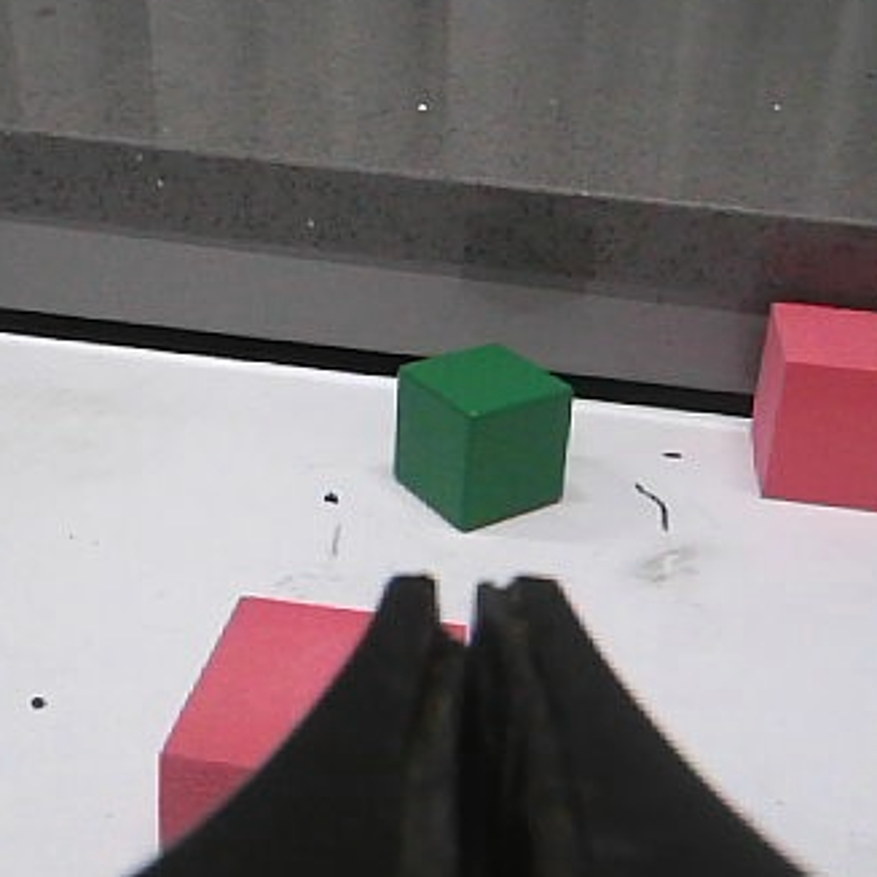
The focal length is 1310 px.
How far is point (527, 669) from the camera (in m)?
0.102
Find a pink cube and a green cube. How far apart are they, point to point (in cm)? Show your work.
Pink cube: pixel (851, 379), depth: about 49.5 cm
Green cube: pixel (481, 417), depth: about 46.4 cm
Difference across the image: about 14.0 cm
Depth difference = 49.5 - 46.4 = 3.1 cm
Straight-line distance = sqrt(difference across the image^2 + depth difference^2) = sqrt(14.0^2 + 3.1^2) = 14.3 cm
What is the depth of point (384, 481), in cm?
51.0
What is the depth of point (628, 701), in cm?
9.7
